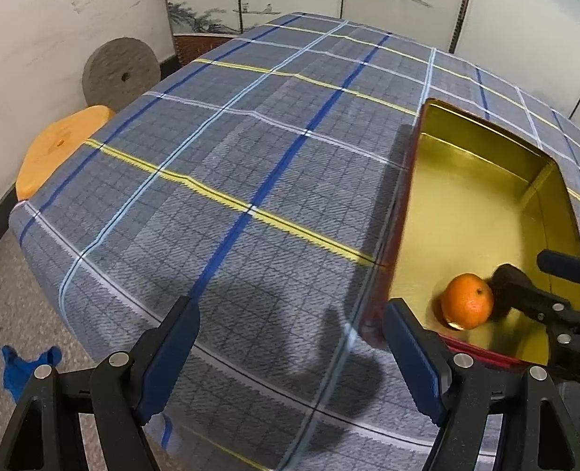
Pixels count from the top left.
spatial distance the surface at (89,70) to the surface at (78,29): 235 mm
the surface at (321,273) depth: 195 mm
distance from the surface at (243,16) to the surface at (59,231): 1341 mm
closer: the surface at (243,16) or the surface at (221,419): the surface at (221,419)
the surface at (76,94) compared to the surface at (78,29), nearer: the surface at (78,29)
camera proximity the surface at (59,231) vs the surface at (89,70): the surface at (59,231)
